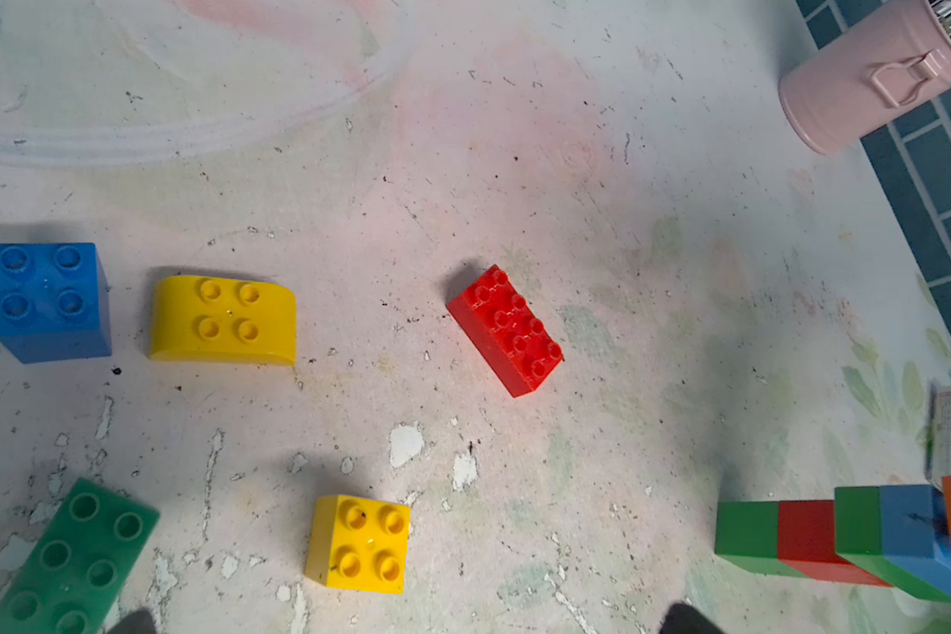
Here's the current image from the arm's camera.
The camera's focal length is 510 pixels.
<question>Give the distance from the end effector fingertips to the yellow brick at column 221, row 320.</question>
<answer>16.1 centimeters.</answer>
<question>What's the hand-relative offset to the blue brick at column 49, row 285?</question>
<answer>Left 13.0 centimeters, up 1.7 centimeters, forward 10.9 centimeters.</answer>
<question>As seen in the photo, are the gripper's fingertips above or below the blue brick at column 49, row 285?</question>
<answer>Below.</answer>
